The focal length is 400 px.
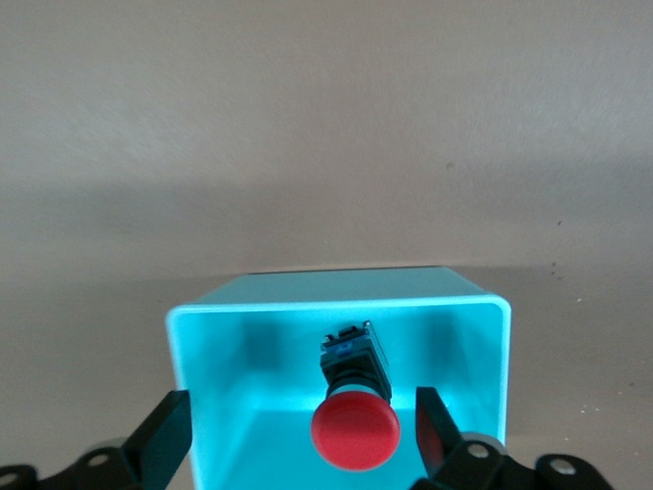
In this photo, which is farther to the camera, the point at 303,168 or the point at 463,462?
the point at 303,168

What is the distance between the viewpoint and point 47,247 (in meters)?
0.235

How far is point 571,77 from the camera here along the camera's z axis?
19.6 centimetres

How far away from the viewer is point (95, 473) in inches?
3.89

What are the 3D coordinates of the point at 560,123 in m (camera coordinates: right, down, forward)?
(0.119, -0.065, 0.201)

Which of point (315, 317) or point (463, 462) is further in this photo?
point (315, 317)

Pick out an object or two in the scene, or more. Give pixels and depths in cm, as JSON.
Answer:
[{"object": "cyan bin", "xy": [493, 336], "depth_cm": 16.8}, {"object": "red button", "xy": [353, 428], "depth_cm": 16.3}]

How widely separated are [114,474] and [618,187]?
250mm

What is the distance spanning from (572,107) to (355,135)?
111mm

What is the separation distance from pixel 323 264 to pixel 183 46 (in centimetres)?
13.8

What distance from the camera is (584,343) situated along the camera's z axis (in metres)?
0.228

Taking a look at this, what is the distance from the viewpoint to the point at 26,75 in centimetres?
21.3

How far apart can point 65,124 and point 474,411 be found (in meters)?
0.266

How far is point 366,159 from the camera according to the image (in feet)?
0.695

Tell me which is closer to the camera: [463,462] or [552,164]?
[463,462]

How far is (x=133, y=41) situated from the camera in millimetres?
205

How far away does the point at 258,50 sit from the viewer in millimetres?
203

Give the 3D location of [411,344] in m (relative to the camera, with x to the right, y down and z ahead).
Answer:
(0.049, 0.056, 0.235)
